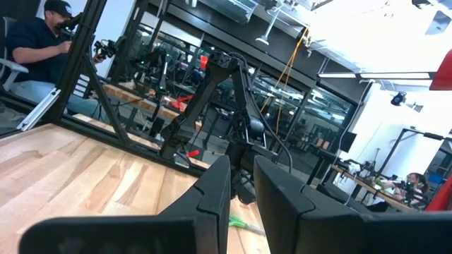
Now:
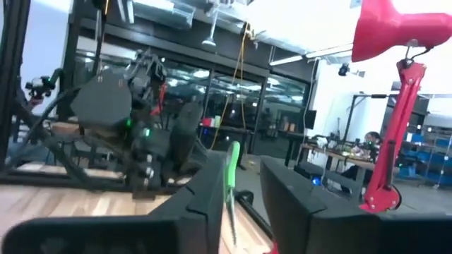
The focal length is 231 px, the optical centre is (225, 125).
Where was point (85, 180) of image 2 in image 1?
[125, 141]
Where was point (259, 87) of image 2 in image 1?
[301, 96]
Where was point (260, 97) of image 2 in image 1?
[299, 106]
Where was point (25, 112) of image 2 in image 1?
[91, 67]
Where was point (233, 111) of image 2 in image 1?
[268, 114]
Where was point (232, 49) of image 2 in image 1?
[283, 52]
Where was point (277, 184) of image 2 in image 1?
on the gripper
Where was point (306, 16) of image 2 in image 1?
[371, 34]
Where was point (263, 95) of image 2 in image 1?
[303, 105]
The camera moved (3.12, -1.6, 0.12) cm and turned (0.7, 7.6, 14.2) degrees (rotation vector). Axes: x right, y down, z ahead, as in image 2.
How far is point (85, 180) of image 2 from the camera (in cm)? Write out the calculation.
In image 1: (125, 141)
Lens distortion: small
With the camera's turn undone = (125, 141) rotated by (-0.7, -7.6, -14.2) degrees = (94, 175)
Parallax in x = 94 - 85 = 9 px, too small to triangulate
Estimated depth ≈ 69.7 cm
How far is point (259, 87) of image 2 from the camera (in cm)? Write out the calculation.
In image 1: (301, 96)
Lens distortion: small
With the camera's turn undone = (301, 96) rotated by (-0.7, -7.6, -14.2) degrees = (260, 86)
Parallax in x = 260 - 259 = 1 px, too small to triangulate
Estimated depth ≈ 496.9 cm
